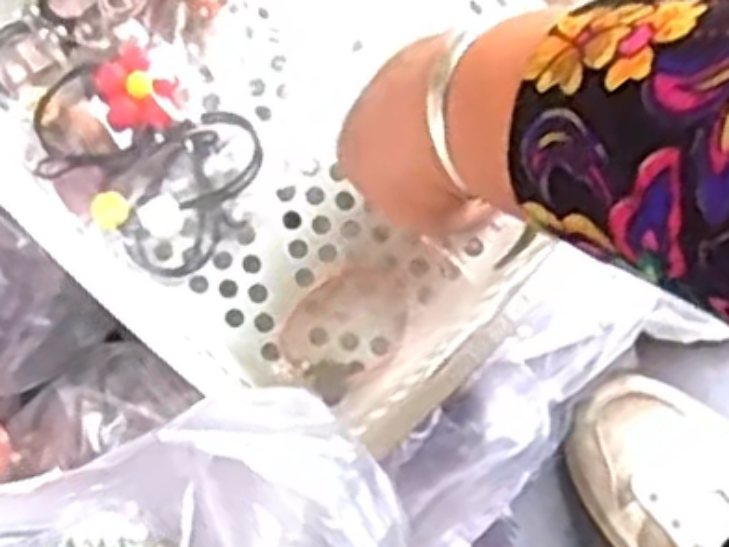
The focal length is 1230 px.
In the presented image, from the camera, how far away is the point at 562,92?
366 millimetres

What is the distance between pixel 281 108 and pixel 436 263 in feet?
0.340

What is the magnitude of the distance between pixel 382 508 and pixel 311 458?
2.8 cm

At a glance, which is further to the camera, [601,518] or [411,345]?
[601,518]

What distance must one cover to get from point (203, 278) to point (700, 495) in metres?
0.316

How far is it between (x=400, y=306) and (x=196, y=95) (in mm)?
133

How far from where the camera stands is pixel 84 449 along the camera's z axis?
55.6 centimetres

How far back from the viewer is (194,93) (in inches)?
22.04

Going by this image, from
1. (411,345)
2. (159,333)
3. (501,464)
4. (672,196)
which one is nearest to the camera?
(672,196)

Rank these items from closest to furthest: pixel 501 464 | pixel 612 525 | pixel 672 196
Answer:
pixel 672 196 → pixel 501 464 → pixel 612 525

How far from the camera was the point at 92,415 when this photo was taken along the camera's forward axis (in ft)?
1.830

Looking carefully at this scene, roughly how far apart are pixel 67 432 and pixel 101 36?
18.4 cm

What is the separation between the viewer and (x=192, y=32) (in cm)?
57.1

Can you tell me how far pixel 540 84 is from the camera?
1.224 feet

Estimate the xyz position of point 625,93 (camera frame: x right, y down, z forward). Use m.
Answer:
(0.071, -0.049, 0.349)

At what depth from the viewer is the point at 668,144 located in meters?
0.333

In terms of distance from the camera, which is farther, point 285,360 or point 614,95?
point 285,360

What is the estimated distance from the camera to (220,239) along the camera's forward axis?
0.558 metres

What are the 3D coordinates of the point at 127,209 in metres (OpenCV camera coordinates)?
(-0.106, -0.029, 0.546)

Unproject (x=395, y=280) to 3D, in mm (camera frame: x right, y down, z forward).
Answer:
(13, 3, 553)

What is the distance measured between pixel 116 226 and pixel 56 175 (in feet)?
0.113

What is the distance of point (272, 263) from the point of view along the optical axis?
1.832 ft

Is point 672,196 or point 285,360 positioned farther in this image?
point 285,360
